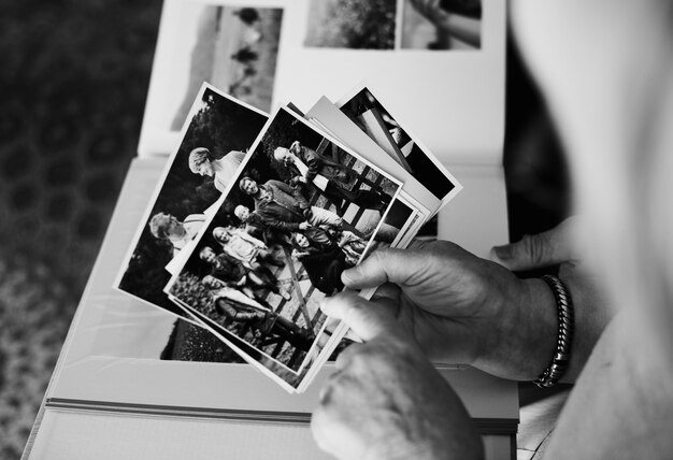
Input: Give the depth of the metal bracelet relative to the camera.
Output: Approx. 64cm.
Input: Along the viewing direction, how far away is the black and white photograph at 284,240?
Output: Approx. 63cm.
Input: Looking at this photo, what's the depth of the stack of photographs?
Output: Approx. 63cm.
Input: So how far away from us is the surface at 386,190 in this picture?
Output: Approx. 64cm.
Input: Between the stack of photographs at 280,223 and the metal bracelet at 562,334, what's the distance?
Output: Approx. 20cm.
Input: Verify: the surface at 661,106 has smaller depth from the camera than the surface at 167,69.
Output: Yes.
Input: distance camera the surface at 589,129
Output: Approx. 42cm.
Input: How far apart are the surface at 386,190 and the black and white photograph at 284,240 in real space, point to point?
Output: Approx. 7cm.
